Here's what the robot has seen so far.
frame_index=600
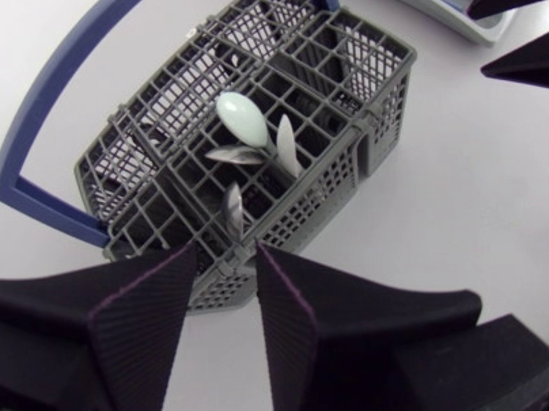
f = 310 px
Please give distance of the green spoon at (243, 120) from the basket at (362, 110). Around 6.2 cm
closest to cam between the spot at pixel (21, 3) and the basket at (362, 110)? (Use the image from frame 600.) The basket at (362, 110)
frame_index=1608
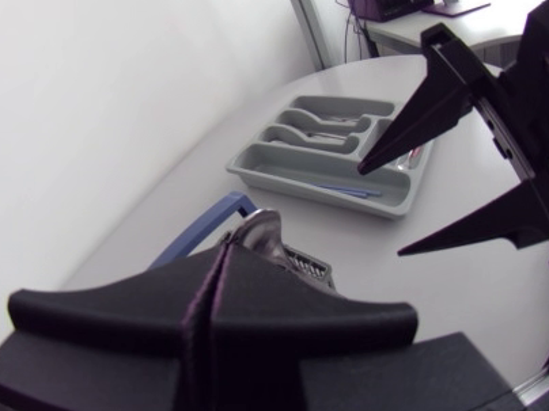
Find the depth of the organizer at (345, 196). Around 45.3 cm
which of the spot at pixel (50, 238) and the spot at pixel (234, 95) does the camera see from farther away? The spot at pixel (234, 95)
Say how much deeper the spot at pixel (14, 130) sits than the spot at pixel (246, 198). Around 18.8 cm
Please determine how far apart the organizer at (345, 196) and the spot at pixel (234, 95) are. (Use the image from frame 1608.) Around 66.5 cm
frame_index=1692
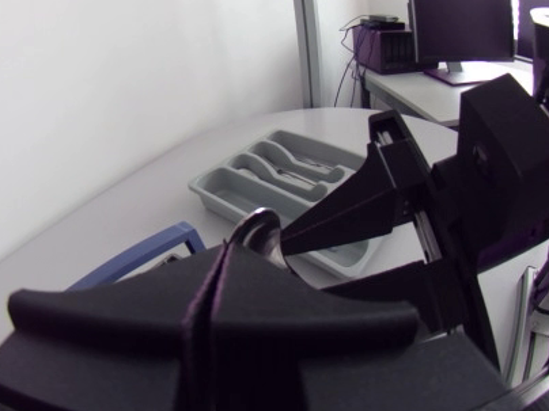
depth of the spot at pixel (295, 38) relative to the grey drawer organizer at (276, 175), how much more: Around 54.4 cm
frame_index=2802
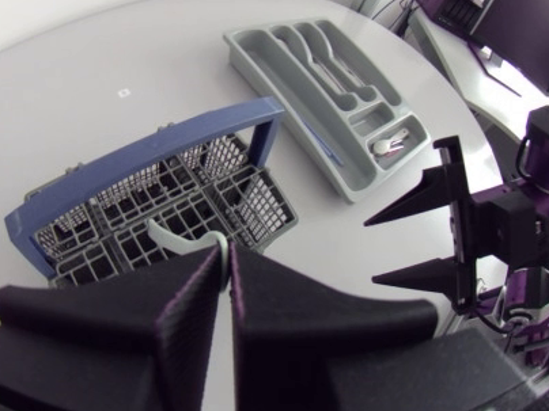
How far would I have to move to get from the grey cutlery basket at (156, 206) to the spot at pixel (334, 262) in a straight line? Around 26.3 cm
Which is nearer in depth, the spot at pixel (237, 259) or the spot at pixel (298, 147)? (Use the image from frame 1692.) The spot at pixel (237, 259)
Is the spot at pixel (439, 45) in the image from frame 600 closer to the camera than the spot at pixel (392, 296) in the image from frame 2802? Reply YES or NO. YES
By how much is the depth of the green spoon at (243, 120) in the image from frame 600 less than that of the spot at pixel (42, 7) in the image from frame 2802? 23.8 cm
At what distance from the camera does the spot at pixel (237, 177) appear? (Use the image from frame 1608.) Around 67.2 cm
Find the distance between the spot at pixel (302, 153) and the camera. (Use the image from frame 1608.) Around 56.2 cm
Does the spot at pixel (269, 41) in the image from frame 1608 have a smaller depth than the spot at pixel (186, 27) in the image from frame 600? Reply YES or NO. NO
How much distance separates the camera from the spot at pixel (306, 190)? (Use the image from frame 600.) Around 15.7 cm
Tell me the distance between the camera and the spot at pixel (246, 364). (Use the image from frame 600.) Around 25.0 cm
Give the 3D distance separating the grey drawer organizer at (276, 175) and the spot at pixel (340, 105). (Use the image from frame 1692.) Around 118.4 cm
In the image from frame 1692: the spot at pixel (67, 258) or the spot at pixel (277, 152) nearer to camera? The spot at pixel (67, 258)
